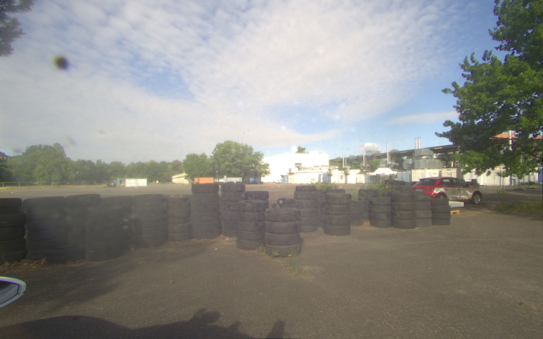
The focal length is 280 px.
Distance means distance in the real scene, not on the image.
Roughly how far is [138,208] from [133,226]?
75 centimetres

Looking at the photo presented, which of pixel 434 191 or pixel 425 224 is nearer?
pixel 425 224

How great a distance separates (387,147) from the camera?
62.4 meters

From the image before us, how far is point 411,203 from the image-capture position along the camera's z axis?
8.12 metres

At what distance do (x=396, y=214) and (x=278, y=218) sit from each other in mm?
4877

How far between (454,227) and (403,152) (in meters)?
56.2

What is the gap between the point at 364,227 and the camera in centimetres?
843

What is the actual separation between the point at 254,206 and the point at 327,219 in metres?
2.43

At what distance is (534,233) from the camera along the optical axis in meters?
7.28

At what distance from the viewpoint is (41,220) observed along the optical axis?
5284 millimetres

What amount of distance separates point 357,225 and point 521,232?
423 cm

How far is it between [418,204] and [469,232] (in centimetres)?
141

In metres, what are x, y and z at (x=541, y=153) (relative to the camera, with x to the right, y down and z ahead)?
(10.26, -0.77, 10.58)

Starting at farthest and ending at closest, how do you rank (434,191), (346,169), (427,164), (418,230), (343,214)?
(346,169)
(427,164)
(434,191)
(418,230)
(343,214)

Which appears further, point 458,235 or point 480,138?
point 480,138

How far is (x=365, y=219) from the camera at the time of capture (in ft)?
29.4

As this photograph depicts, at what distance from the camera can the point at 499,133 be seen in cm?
1003

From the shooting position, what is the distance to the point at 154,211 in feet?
19.9

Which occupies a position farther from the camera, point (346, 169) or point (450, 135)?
point (346, 169)

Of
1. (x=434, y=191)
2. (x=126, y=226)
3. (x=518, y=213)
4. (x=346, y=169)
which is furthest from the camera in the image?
(x=346, y=169)

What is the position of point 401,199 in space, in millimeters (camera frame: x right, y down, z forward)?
(3816, 694, 8197)

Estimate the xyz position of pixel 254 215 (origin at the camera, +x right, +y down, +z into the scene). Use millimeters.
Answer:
(-347, 786, 5565)

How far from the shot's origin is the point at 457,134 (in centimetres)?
1172
